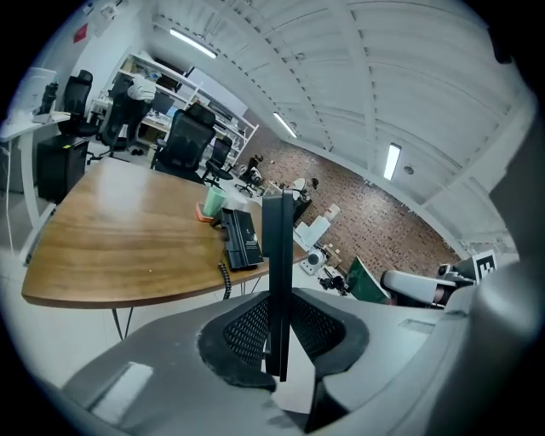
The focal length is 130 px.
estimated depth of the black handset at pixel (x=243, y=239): 0.35m
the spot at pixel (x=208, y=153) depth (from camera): 2.55m
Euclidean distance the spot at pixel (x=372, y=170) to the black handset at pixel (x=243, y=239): 3.64m
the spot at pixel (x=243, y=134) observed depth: 3.26m
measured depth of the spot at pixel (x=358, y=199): 2.80m
